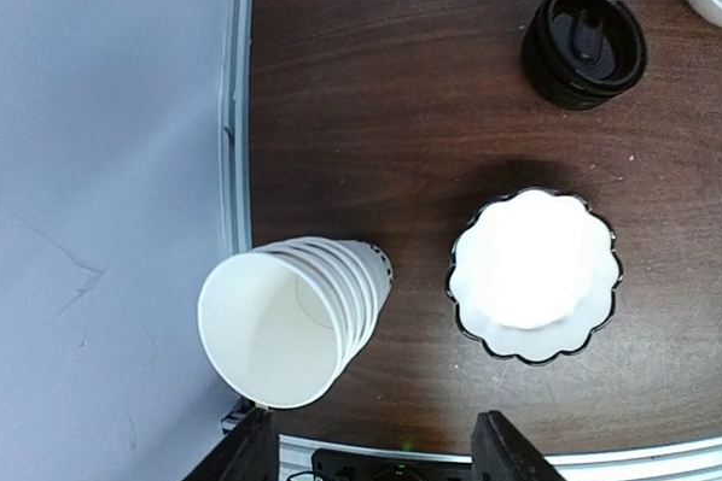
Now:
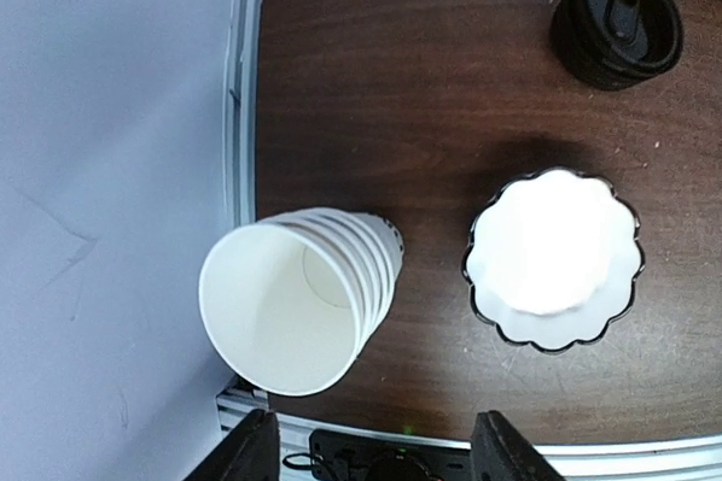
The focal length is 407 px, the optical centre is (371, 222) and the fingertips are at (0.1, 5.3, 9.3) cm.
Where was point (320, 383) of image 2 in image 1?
[309, 396]
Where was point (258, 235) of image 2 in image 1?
[249, 263]
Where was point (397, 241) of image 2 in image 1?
[385, 265]
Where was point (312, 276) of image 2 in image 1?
[304, 300]
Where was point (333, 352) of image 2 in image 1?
[321, 369]
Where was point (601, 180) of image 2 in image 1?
[575, 197]
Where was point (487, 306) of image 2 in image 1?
[472, 323]
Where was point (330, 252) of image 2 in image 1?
[313, 277]
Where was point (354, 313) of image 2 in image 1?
[336, 332]
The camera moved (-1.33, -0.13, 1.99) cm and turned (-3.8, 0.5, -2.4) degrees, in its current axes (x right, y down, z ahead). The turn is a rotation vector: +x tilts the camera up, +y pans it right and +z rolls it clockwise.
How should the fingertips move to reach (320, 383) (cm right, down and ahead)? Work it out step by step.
Match in image 1: (309, 396)
Lens distortion: too large to triangulate
Depth ~ 18.8 cm
Right of the camera ~ -2.5 cm
Down from the camera ~ 8.0 cm
From the fingertips = (right, down, depth) - fingertips = (-2.5, 8.0, 18.8) - (0.1, 5.3, 9.3) = (-2.6, 2.7, 9.5) cm
Between the fingers? no
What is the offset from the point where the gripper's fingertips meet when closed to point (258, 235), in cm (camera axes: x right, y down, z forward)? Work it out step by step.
Match in image 1: (249, 263)
Lens distortion: too large to triangulate
Depth ~ 20.8 cm
Right of the camera = (x - centre x) * depth / focal length = (258 - 371) * 20.8 / 407 = -5.8 cm
Down from the camera = (y - centre y) * depth / focal length = (235 - 222) * 20.8 / 407 = 0.7 cm
From the fingertips = (right, down, depth) - fingertips = (-5.8, 0.7, 20.8) - (0.1, 5.3, 9.3) = (-5.9, -4.6, 11.5) cm
Between the fingers? no
